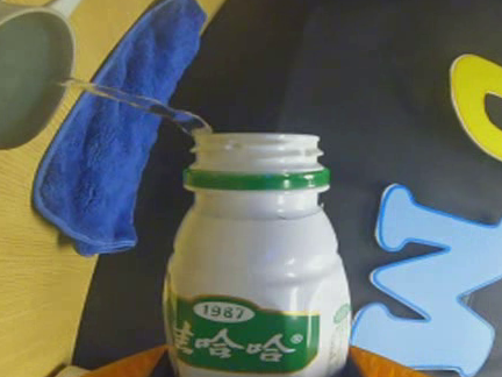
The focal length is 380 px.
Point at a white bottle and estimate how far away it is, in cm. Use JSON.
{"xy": [257, 311], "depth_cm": 9.9}
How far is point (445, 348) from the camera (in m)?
0.473
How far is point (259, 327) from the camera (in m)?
0.100
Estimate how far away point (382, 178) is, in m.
0.522
